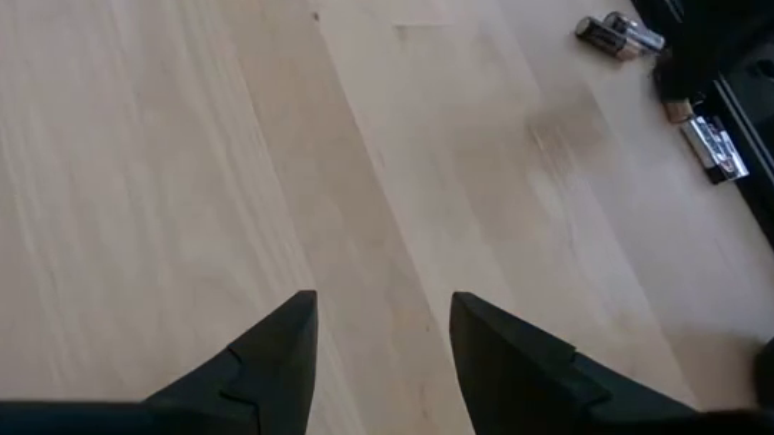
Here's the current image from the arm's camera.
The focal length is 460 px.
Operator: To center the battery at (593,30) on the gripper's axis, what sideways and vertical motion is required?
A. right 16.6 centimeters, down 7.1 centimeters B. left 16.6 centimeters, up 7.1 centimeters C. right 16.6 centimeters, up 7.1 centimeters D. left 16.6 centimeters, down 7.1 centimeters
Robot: C. right 16.6 centimeters, up 7.1 centimeters
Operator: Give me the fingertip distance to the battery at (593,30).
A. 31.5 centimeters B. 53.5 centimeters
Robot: A. 31.5 centimeters
